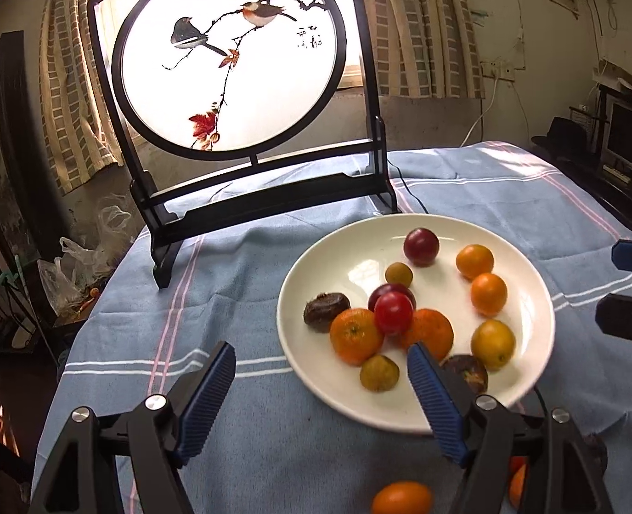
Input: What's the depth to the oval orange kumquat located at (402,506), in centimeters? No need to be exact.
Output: approx. 11 cm
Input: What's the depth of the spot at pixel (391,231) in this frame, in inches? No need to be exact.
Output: approx. 13 in
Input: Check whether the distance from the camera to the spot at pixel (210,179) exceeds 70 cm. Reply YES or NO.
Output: NO
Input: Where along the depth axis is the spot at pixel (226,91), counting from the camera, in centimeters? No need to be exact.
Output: approx. 30 cm
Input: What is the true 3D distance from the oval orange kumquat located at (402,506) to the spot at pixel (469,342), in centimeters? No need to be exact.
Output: approx. 15 cm
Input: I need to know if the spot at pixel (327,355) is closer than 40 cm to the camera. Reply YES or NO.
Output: YES
